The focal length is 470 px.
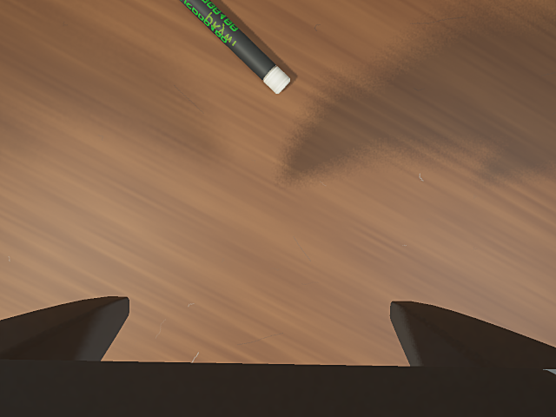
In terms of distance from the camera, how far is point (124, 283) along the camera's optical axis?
0.851 ft

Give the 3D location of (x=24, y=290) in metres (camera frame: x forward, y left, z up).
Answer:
(0.258, 0.140, -0.045)

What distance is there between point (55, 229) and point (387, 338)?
19.5 cm

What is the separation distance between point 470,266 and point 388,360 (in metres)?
0.07

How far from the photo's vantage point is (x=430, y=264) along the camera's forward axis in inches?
10.37

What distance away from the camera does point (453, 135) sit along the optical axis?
253 mm

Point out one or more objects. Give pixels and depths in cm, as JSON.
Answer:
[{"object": "pen", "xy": [239, 43], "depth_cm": 23.2}]

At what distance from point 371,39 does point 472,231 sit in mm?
119

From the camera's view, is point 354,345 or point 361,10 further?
point 354,345

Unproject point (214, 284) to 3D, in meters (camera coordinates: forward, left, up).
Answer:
(0.261, 0.036, -0.043)

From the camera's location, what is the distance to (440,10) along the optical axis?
9.58 inches

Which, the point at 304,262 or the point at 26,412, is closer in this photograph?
the point at 26,412

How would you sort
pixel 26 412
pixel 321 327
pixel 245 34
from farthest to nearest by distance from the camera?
pixel 321 327
pixel 245 34
pixel 26 412

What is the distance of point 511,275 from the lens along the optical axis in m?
0.27

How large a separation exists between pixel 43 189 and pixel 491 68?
0.25m

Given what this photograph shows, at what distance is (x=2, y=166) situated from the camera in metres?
0.25

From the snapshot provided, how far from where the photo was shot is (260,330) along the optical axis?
0.873ft

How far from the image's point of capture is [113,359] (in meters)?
0.27
